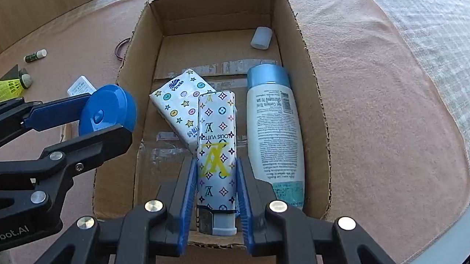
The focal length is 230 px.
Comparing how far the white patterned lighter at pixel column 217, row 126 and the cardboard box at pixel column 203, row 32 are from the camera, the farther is the cardboard box.
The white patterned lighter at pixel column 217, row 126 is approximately 0.020 metres in width.
